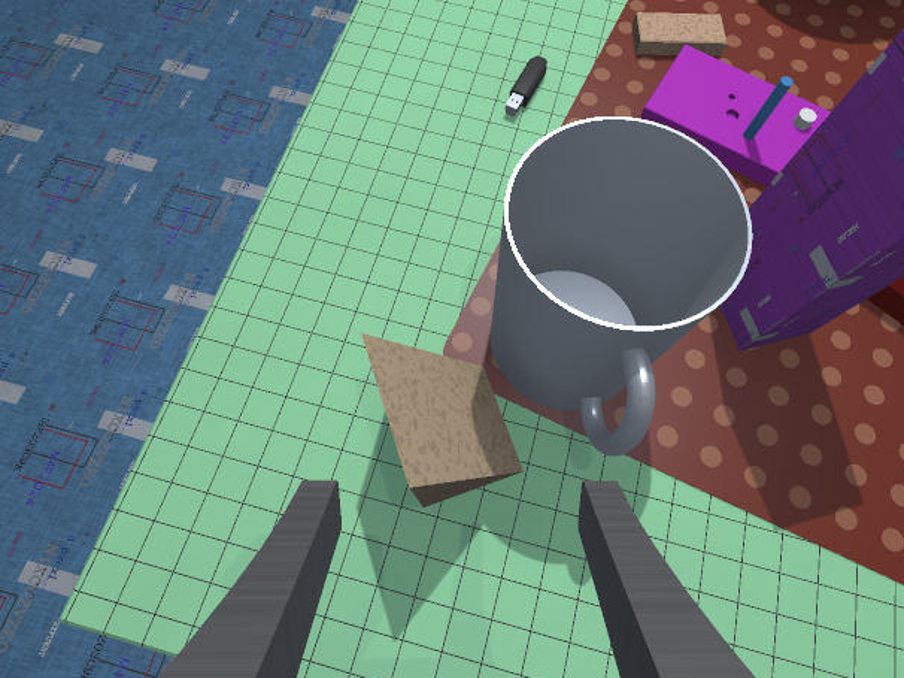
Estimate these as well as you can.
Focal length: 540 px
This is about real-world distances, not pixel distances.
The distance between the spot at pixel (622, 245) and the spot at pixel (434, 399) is 5.1 in.
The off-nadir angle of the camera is 22 degrees.
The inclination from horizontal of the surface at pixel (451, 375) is 59 degrees.
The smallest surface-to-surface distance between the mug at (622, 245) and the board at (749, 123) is 4.7 in.
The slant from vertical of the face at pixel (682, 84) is 90 degrees.
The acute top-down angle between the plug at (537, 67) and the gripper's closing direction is 63 degrees.
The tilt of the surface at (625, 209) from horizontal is 89 degrees.
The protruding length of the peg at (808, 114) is 0.3 in.
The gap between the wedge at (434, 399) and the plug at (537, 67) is 6.9 in.
